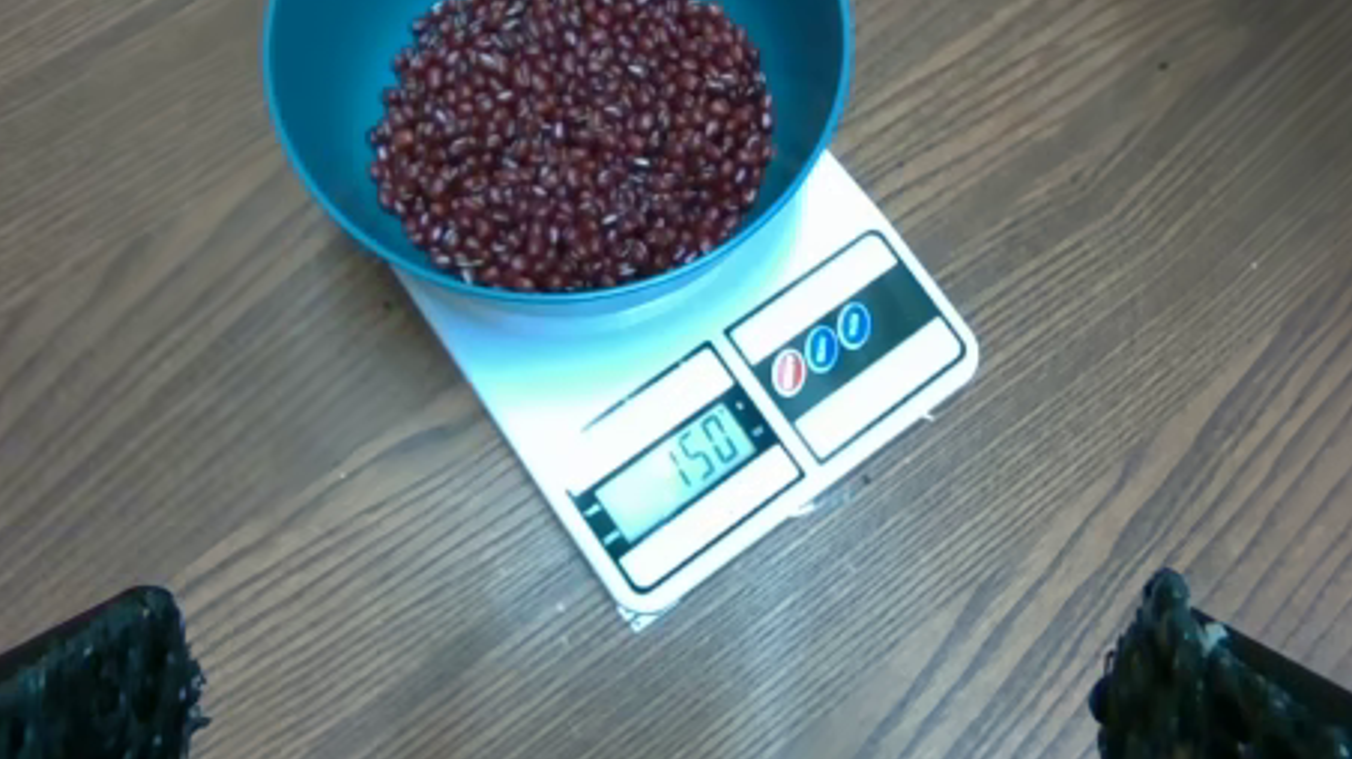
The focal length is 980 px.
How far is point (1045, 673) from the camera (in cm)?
31.7
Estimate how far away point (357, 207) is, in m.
0.290
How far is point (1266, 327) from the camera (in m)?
0.359
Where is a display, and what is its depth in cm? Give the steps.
Position in the image: (707, 449)
Edges: (611, 518), (739, 425)
Apparent size = √((739 − 611)² + (518 − 425)²) = 158 px
Real size ≈ 5.2 cm
Depth = focal length × real size ÷ apparent size = 980 × 5.2 ÷ 158 = 32.3 cm
